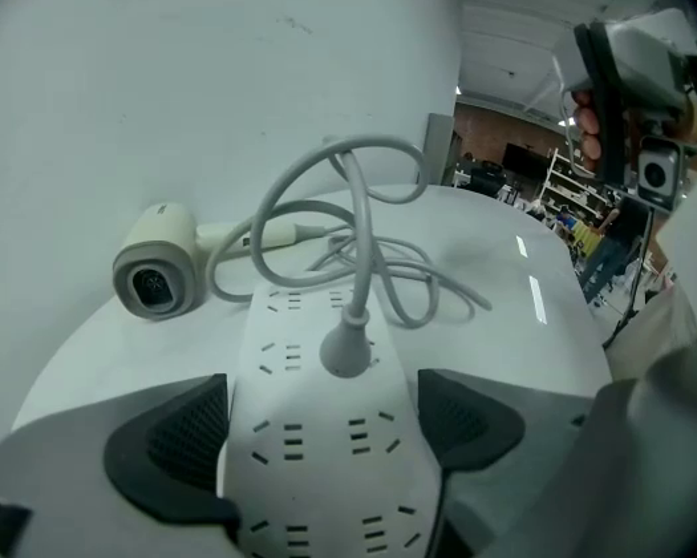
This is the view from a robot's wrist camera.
- The spot at pixel (481, 342) closer than the white power strip near (302, 403)?
- no
- Between the spot at pixel (173, 180) and the spot at pixel (155, 265), what's closest to the camera?
- Of the spot at pixel (173, 180) and the spot at pixel (155, 265), the shallower in depth is the spot at pixel (155, 265).
- From the white power strip near (302, 403), how far is the cream hair dryer near (155, 275)? (Unit: mm)
- The vector from the white power strip near (302, 403) to the cream hair dryer near (155, 275) has a length of 142 mm.
- Check whether the distance from the camera to the spot at pixel (217, 234) is below 410 mm.
- yes
